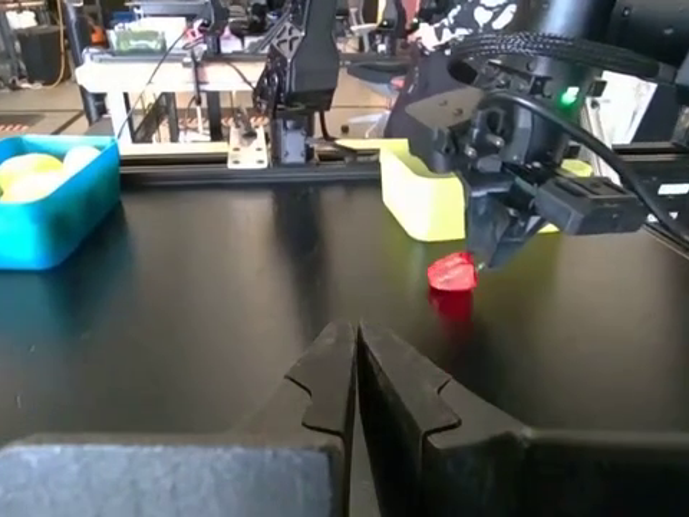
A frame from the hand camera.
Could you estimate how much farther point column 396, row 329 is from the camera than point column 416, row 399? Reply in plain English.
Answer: Behind point column 416, row 399, at a greater camera distance, sits point column 396, row 329, by 26.2 cm.
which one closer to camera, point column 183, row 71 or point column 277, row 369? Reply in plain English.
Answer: The nearer to the camera, of point column 183, row 71 and point column 277, row 369, is point column 277, row 369.
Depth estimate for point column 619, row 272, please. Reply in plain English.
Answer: The distance between the camera and point column 619, row 272 comes out to 41.6 cm.
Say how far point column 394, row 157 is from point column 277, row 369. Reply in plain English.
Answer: Straight-line distance, point column 394, row 157 to point column 277, row 369: 26.2 cm.
